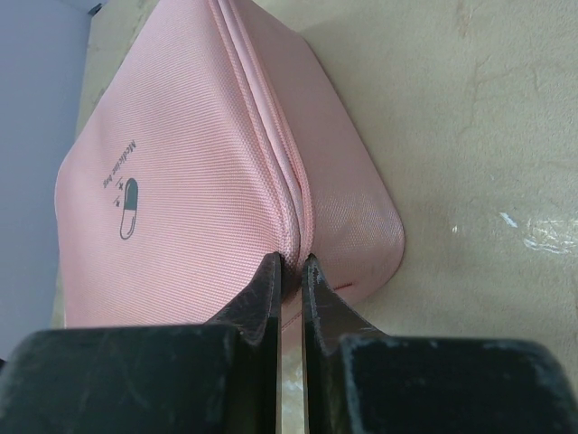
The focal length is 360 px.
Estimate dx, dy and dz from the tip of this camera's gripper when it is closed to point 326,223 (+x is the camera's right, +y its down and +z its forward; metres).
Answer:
(0.014, -0.017, 0.000)

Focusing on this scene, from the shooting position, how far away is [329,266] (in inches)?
6.13

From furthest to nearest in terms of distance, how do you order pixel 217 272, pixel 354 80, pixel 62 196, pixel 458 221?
pixel 62 196, pixel 354 80, pixel 458 221, pixel 217 272

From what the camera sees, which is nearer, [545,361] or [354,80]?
[545,361]

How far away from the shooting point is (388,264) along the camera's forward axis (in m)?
0.195

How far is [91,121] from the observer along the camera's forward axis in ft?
0.845

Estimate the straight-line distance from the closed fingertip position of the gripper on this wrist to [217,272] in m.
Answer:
0.037

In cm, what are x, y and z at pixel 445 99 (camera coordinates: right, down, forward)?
(8.3, -6.9, 19.7)

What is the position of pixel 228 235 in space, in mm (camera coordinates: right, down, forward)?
(-30, 6, 157)

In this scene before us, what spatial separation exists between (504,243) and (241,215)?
0.413 feet

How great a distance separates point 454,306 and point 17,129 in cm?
74.2

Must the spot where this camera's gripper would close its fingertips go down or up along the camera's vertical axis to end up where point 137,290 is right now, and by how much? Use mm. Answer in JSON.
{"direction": "down", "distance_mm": 21}

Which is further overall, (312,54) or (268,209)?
(312,54)

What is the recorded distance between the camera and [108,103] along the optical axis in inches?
9.35

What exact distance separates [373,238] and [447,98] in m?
0.091

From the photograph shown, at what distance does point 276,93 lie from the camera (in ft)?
0.529

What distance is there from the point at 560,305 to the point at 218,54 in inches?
7.60

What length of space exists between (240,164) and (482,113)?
128 mm

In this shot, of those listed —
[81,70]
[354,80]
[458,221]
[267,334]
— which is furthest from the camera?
[81,70]

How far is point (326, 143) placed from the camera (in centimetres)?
17.9

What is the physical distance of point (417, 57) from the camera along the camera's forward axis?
21.0 cm

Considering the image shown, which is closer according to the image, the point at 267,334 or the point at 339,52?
the point at 267,334

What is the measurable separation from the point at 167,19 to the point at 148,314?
16.4 centimetres

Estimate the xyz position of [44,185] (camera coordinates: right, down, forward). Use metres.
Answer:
(-0.459, -0.067, 0.640)

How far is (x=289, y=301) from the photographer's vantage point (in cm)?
14.1

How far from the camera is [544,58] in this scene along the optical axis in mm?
167

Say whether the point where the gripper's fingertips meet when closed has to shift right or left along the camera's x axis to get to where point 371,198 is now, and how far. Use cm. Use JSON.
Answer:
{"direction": "right", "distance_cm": 4.1}
